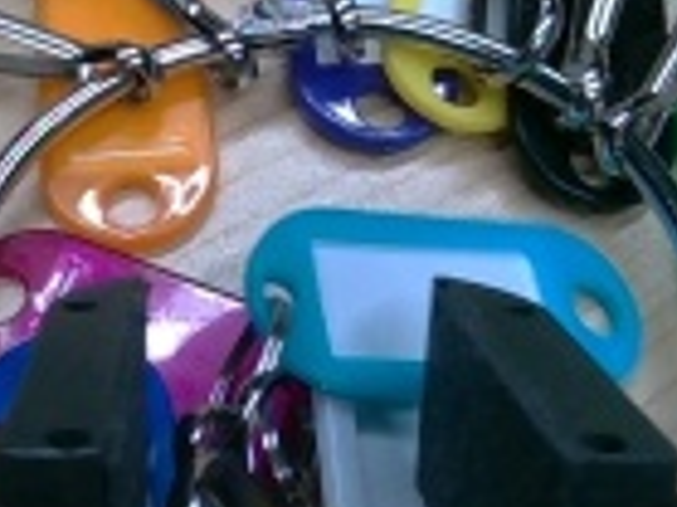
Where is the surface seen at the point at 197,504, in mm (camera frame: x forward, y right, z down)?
(96, -13, 23)

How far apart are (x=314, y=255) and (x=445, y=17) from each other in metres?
0.048

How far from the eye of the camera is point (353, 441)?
0.318ft

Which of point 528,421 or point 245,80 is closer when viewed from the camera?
point 528,421

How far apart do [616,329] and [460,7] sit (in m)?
0.049

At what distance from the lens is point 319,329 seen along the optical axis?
3.89 inches

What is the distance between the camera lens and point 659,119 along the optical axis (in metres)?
0.135

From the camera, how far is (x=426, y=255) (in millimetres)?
105

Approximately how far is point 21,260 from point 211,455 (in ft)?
0.135

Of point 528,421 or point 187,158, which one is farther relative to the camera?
point 187,158

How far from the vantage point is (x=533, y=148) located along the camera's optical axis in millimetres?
134

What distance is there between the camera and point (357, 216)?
0.109 meters

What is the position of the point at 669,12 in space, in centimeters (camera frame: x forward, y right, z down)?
(15.2, 4.4, -3.2)

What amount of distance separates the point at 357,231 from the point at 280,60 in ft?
0.140

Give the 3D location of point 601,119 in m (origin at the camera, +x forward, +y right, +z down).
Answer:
(0.130, 0.030, -0.015)

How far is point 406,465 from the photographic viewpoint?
0.317 feet

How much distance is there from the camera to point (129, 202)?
0.423ft

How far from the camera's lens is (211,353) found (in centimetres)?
11.6

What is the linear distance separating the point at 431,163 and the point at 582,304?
0.107ft

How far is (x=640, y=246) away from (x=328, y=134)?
4.0 cm
